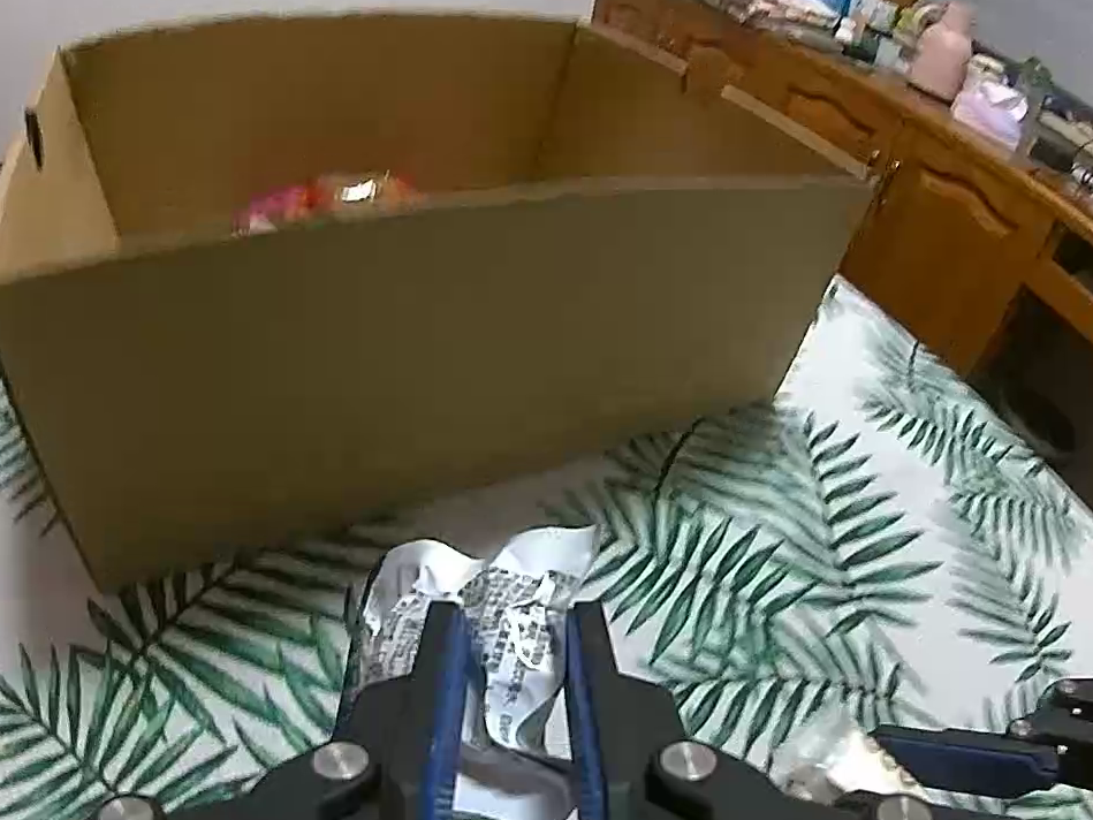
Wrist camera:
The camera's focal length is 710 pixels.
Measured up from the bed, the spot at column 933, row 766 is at 40 millimeters.
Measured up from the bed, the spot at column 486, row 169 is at 17 millimeters.
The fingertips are 83 millimeters off the bed.
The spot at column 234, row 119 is 65 millimeters above the bed.
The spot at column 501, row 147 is 32 millimeters above the bed.
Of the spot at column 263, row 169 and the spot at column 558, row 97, the spot at column 263, row 169 is lower.
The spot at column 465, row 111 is 57 millimeters above the bed.
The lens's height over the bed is 198 millimeters.
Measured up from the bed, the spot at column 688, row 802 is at 122 millimeters.
